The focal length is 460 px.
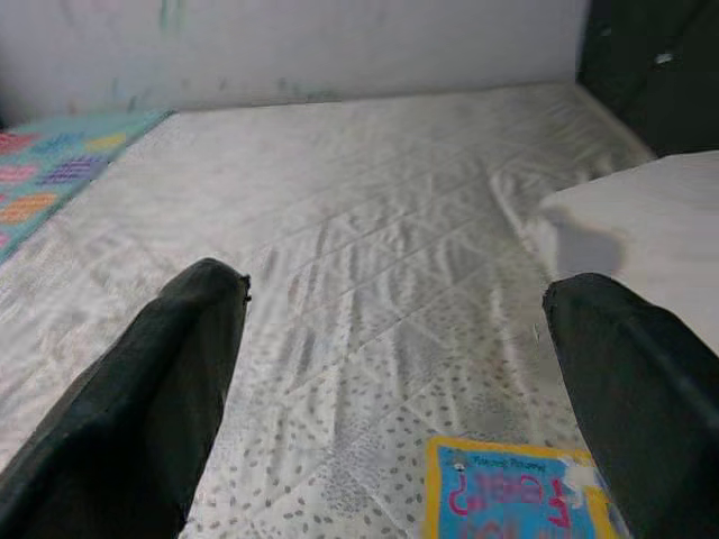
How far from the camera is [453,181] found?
915mm

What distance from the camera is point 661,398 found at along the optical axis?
0.219 ft

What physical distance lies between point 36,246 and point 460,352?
82.8cm

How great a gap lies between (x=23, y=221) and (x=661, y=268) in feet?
3.741

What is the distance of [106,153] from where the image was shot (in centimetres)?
122.2

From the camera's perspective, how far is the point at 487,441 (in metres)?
0.477

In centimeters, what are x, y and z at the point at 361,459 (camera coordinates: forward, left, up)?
(47.0, -0.4, -19.6)

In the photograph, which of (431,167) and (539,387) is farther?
(431,167)

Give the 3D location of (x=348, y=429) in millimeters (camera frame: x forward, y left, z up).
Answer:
(498, 10, -175)

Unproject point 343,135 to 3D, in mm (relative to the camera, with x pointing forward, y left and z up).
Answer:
(1158, 37, 332)

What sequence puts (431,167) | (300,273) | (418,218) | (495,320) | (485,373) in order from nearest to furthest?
(485,373) < (495,320) < (300,273) < (418,218) < (431,167)

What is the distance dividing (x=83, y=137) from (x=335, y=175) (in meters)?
0.836

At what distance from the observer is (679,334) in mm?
71

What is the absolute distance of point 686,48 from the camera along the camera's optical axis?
0.793m

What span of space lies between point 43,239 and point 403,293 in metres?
0.736

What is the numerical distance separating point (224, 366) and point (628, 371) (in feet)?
0.235

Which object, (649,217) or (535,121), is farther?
(535,121)

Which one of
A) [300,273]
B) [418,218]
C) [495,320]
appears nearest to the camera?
[495,320]

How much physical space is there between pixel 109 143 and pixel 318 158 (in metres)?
0.643

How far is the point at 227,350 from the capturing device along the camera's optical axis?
92 millimetres

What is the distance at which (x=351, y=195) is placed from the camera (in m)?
0.906

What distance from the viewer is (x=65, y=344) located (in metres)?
0.658

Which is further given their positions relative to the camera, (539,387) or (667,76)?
(667,76)
